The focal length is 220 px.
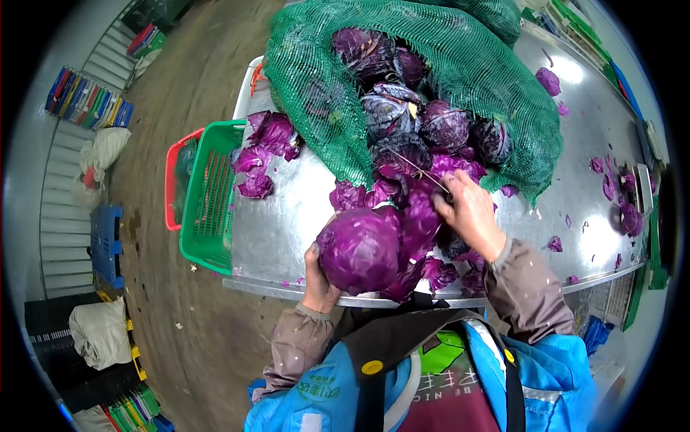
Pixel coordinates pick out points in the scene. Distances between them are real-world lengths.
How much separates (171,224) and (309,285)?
1300 millimetres

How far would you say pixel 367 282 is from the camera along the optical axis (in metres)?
0.263

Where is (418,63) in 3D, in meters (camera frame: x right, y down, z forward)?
(0.168, -0.331, 0.353)

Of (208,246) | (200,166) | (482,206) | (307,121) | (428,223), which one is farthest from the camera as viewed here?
(208,246)

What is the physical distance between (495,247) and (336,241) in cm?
20.9

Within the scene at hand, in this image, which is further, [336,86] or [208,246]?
[208,246]

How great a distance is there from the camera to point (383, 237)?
0.873ft

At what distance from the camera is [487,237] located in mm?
234

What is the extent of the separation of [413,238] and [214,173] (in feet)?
3.110

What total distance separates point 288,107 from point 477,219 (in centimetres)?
35.1

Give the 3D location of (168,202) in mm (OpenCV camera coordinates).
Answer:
(-1125, -122, 1143)

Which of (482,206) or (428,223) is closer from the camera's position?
(482,206)

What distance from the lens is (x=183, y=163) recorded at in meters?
1.090

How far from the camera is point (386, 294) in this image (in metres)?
0.404

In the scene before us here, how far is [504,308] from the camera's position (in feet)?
0.733

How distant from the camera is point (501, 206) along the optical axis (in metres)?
0.412

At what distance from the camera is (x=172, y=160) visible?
1.096 m

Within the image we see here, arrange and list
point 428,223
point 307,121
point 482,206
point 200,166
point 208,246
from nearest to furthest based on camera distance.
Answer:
point 482,206 → point 428,223 → point 307,121 → point 200,166 → point 208,246

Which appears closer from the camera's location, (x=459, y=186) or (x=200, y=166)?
(x=459, y=186)

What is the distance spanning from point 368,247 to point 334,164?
227 mm

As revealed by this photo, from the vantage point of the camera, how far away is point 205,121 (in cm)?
139.7

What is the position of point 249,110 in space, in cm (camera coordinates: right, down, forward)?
(-24.6, -30.7, 52.2)

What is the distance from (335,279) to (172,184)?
140.5 cm
